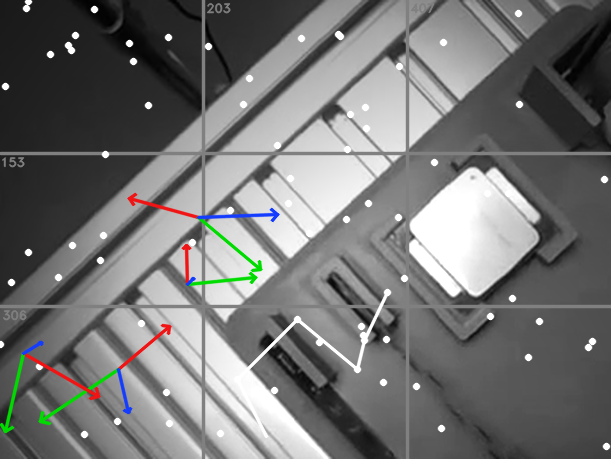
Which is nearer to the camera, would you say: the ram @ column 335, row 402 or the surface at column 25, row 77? The nearer one is the ram @ column 335, row 402.
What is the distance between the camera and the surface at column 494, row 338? It's 0.284 m away.
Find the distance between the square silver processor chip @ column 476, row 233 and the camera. Maybe 0.277 m.
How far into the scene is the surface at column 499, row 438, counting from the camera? I'd estimate 0.279 m.
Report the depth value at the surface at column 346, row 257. 0.297 m from the camera.
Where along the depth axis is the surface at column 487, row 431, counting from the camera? Roughly 0.280 m.
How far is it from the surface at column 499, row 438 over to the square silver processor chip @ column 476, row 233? 0.086 m or so.
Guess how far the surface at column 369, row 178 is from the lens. Somewhere near 0.307 m.
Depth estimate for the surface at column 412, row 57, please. Depth: 0.313 m.
